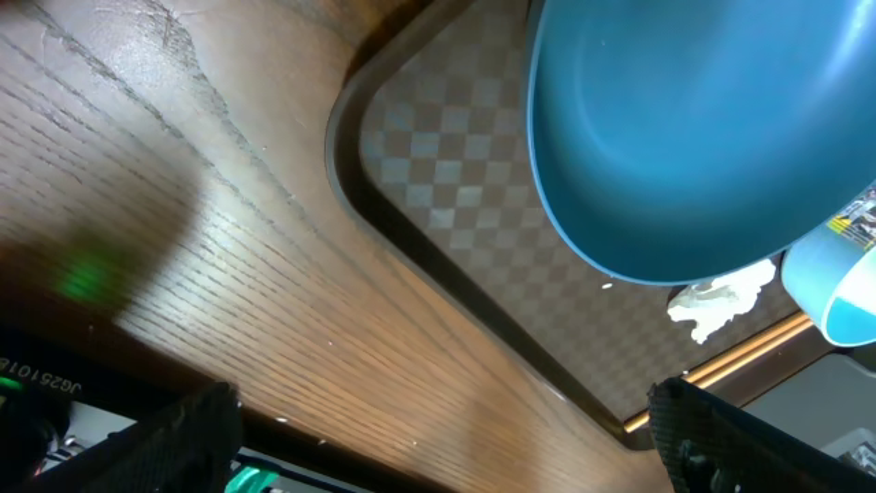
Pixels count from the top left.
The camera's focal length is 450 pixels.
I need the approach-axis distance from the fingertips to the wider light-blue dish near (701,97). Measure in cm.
The wider light-blue dish near (701,97) is 15.6 cm ahead.
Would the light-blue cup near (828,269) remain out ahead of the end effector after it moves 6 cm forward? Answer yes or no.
Yes
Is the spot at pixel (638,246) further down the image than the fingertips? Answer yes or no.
No.
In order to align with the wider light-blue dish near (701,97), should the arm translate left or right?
Easy: right.
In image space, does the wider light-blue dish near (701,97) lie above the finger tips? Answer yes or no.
Yes.
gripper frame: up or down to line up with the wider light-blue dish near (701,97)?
In the gripper's own frame, pointing straight at the wider light-blue dish near (701,97) requires the gripper to move up.
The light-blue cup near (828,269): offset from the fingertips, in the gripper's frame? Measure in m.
The fingertips will meet the light-blue cup near (828,269) after a gripper-frame move of 0.221 m right, 0.049 m down and 0.150 m forward.
